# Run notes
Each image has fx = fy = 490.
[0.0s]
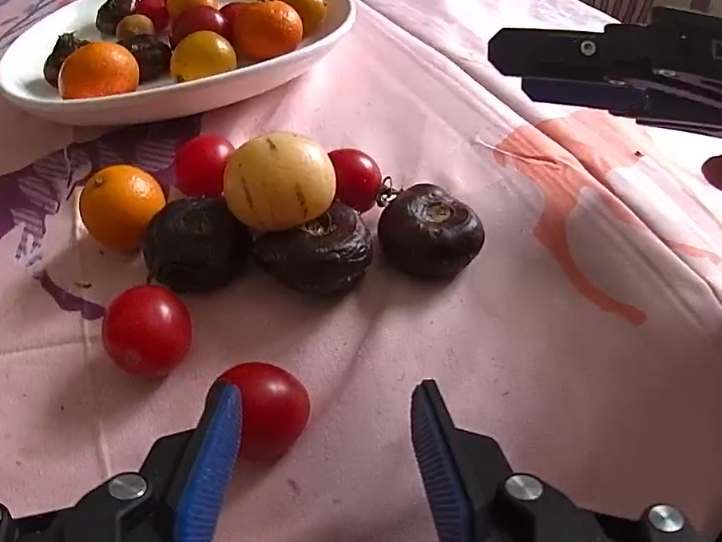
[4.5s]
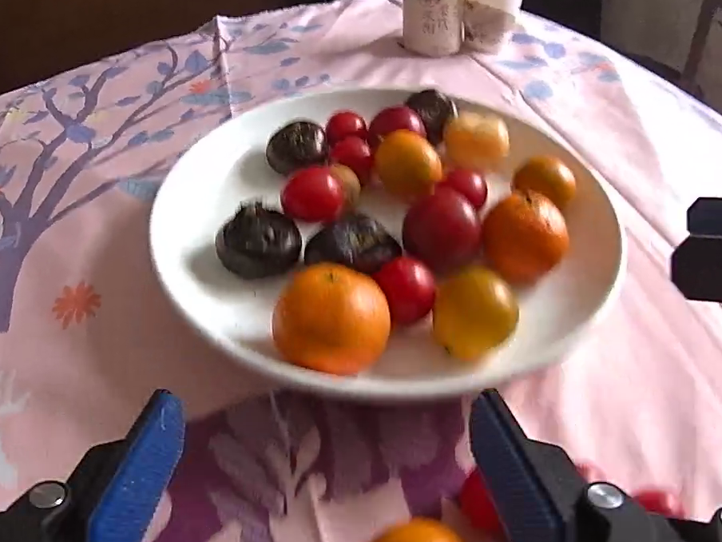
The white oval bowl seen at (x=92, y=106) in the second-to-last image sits 9 inches from the camera.
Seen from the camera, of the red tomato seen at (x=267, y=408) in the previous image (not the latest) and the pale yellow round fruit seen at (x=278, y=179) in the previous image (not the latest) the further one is the pale yellow round fruit.
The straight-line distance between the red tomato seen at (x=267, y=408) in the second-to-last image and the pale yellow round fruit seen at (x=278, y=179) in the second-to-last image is 3 inches.
